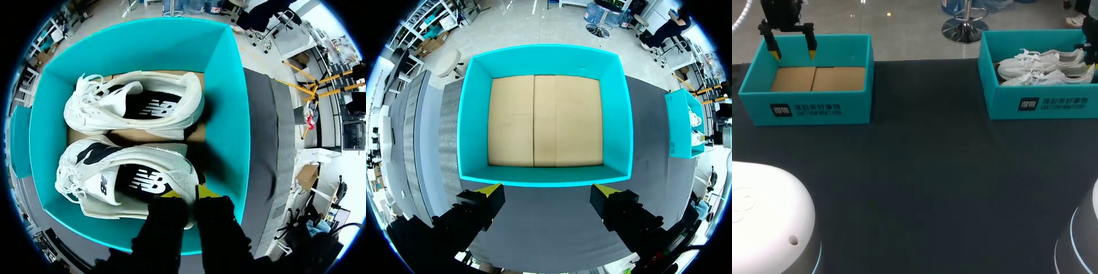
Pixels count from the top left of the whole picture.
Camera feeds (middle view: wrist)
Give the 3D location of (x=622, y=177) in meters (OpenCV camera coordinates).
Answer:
(0.155, 0.078, 0.208)

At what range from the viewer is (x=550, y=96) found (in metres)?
0.34

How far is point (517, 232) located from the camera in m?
0.34

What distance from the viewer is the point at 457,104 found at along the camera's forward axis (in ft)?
1.14

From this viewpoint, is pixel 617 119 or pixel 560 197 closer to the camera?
pixel 617 119

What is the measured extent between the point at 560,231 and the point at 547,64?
54.5 centimetres

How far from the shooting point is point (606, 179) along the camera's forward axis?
0.21m

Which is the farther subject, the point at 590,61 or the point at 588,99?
the point at 588,99

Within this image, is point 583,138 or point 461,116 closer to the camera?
point 461,116

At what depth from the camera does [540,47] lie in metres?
0.21

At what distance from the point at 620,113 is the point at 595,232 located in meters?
0.44

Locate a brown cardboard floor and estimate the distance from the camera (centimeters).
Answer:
(543, 120), 34.2 centimeters

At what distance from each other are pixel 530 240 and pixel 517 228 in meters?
0.08

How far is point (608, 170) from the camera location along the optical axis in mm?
269

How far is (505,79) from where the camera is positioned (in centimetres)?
34.0

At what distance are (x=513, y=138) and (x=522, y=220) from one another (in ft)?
0.93

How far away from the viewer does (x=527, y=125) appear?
1.115 ft

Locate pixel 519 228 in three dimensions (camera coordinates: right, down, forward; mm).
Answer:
(-103, 320, 345)
